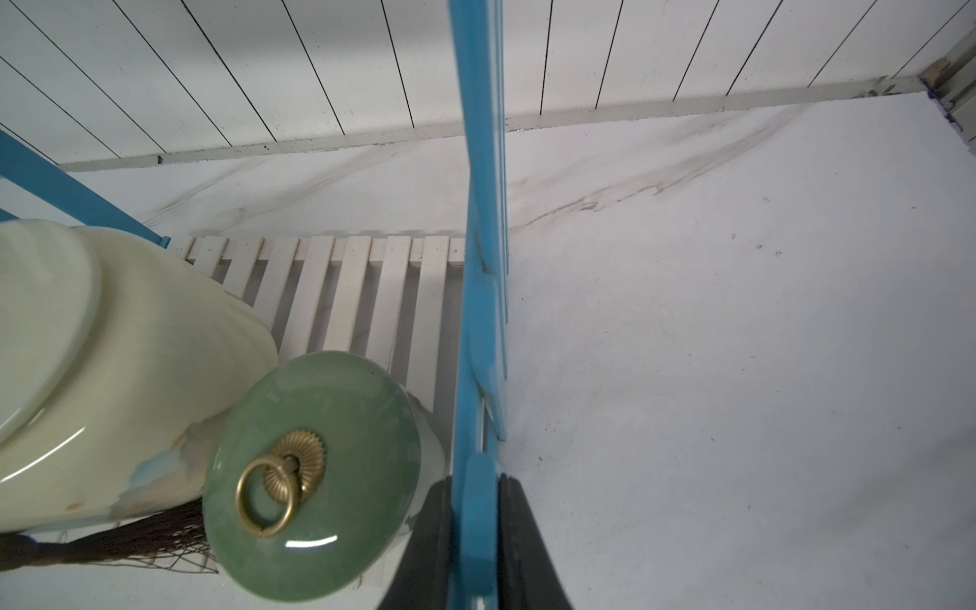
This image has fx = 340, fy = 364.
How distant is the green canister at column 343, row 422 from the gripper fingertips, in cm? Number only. 5.5
